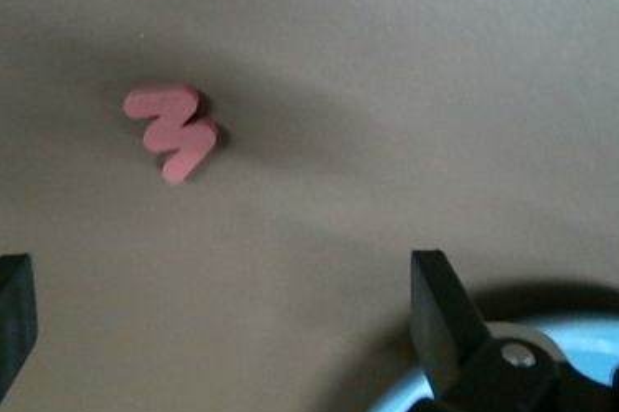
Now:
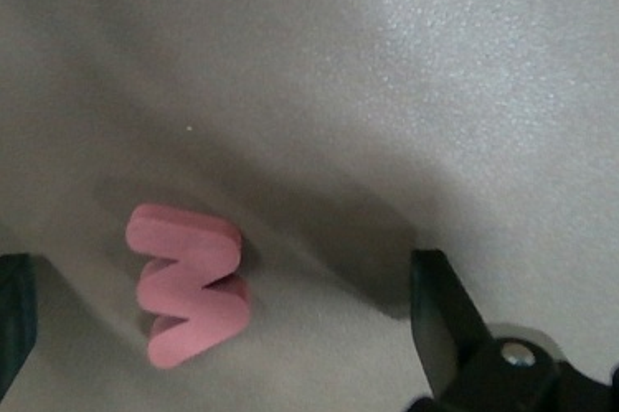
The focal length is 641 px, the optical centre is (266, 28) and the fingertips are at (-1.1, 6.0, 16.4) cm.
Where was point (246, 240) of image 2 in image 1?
[202, 92]
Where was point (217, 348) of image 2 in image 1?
[201, 163]
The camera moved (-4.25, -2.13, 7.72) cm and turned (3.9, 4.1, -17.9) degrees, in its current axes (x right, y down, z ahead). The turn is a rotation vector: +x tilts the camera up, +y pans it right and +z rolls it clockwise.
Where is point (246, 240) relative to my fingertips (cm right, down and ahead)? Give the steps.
Same point in image 1: (202, 92)
Lens distortion: small
Without the rotation = (202, 92) rotated by (-3.9, -4.1, 17.9) degrees = (131, 106)
Parallax in y = 106 - 240 = -134 px
Pixels from centre = 106 - 28 = 78 px
Depth = (focal length × move down - pixels from centre × move ahead) / parallax = (641 × (-2.13) - 78 × 7.72) / (-134) = (-1365.33 - 602.16) / (-134) = -1967.49 / (-134) = 14.7 cm
Right of the camera = (x - centre x) × depth / focal length = (246 - 266) × 14.7 / 641 = -0.5 cm
Down from the camera = (y - centre y) × depth / focal length = (240 - 28) × 14.7 / 641 = 4.9 cm
From the fingertips = (right, down, depth) - fingertips = (-0.5, 4.9, 14.7) - (-1.1, 6.0, 16.4) = (0.6, -1.1, -1.7) cm
Is that point where the fingertips would close? maybe
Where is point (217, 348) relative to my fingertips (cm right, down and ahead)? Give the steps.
Same point in image 1: (201, 163)
Lens distortion: small
Without the rotation = (201, 163) rotated by (-3.9, -4.1, 17.9) degrees = (107, 176)
Parallax in y = 176 - 348 = -172 px
Pixels from centre = 176 - 28 = 148 px
Depth = (focal length × move down - pixels from centre × move ahead) / parallax = (641 × (-2.13) - 148 × 7.72) / (-172) = (-1365.33 - 1142.56) / (-172) = -2507.89 / (-172) = 14.6 cm
Right of the camera = (x - centre x) × depth / focal length = (217 - 266) × 14.6 / 641 = -1.1 cm
Down from the camera = (y - centre y) × depth / focal length = (348 - 28) × 14.6 / 641 = 7.3 cm
From the fingertips = (right, down, depth) - fingertips = (-1.1, 7.3, 14.6) - (-1.1, 6.0, 16.4) = (0.0, 1.3, -1.8) cm
Is that point where the fingertips would close? maybe
